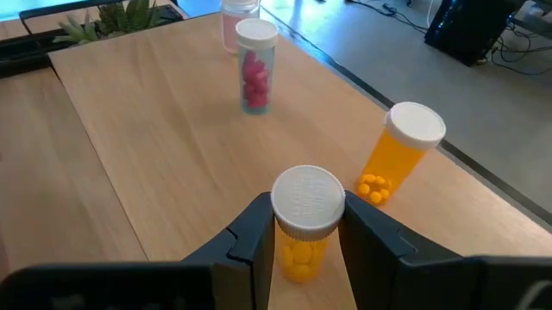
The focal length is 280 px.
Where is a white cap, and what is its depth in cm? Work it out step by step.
Location: (307, 195)
Edges: (307, 165), (307, 240)
Span in the image = 240 - 165 = 75 px
Physical span ≈ 2.7 cm
Distance = focal length * physical span / span in the image = 280 * 2.7 / 75 = 10.1 cm
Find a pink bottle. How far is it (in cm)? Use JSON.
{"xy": [240, 13], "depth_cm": 22.9}
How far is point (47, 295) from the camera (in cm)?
3.6
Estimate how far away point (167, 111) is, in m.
0.203
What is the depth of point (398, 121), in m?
0.125
